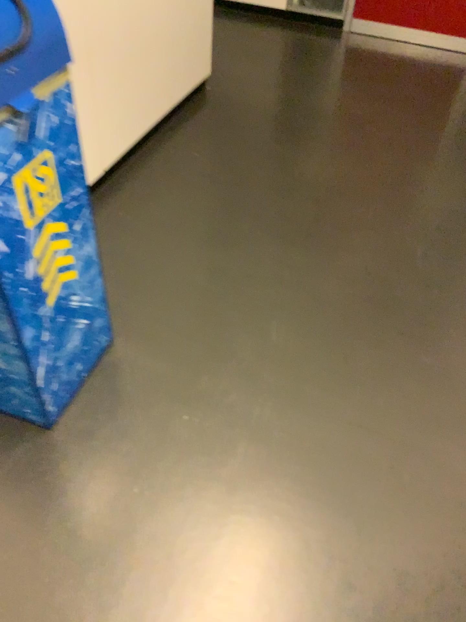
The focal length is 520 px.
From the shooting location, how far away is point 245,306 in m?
1.88

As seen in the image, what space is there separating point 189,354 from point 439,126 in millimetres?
2250

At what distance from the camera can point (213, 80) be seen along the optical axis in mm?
3336

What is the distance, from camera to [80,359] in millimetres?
1526

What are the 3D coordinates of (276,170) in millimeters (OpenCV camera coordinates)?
(222, -667, 2574)

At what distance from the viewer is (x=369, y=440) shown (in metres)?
1.51

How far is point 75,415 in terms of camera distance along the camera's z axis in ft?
4.97

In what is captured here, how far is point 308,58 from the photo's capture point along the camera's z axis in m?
3.68

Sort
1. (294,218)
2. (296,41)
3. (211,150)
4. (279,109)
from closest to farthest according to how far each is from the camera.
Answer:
(294,218), (211,150), (279,109), (296,41)

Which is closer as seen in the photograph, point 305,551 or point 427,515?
point 305,551

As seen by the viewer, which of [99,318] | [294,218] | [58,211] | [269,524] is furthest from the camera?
[294,218]

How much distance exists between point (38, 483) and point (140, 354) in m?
0.50

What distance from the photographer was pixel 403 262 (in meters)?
2.12

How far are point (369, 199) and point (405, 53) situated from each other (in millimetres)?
2149

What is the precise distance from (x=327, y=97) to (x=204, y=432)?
249 centimetres

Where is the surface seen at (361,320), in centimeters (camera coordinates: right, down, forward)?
(47, 6, 186)

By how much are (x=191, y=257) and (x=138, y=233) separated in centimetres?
27

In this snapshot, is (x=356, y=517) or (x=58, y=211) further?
(x=356, y=517)

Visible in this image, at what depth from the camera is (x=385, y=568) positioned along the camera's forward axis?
126 centimetres

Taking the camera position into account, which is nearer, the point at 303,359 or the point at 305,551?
the point at 305,551

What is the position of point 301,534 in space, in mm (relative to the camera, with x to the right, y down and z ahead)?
(174, 581, 1310)

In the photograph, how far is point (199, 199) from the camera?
7.71ft

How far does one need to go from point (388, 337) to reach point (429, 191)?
1.06 meters
